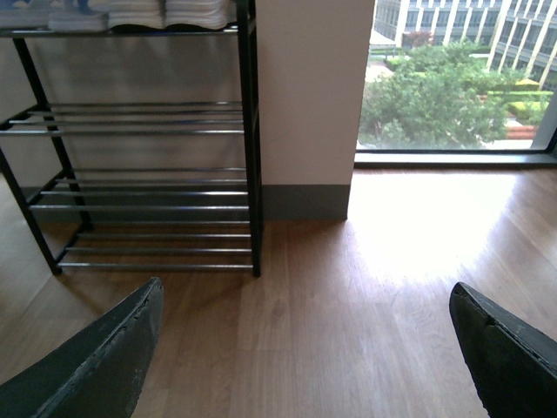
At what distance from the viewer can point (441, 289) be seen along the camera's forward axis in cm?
81.0

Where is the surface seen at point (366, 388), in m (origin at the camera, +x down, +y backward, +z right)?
(0.311, -0.610, 0.156)

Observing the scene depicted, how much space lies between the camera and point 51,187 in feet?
3.03

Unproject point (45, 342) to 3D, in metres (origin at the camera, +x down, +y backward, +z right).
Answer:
(0.258, -0.684, -0.465)

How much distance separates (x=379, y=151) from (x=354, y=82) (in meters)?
0.60

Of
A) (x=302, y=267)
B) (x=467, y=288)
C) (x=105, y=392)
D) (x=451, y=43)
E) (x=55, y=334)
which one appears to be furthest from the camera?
(x=451, y=43)

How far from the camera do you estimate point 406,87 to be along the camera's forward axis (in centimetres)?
126.0

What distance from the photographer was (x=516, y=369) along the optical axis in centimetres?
7.5

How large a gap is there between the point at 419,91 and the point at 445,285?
30.50 inches

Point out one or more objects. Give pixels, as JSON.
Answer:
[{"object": "grey skirting", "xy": [305, 200]}, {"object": "rack", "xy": [147, 131]}]

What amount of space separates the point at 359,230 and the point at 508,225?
45.7cm

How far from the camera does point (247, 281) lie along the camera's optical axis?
827 millimetres

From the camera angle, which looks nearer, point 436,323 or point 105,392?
point 105,392

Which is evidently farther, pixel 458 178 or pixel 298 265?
pixel 458 178

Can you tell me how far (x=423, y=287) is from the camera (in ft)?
2.67

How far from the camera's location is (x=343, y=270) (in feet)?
2.83

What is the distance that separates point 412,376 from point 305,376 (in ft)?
0.64

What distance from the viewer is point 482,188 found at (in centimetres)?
122.9
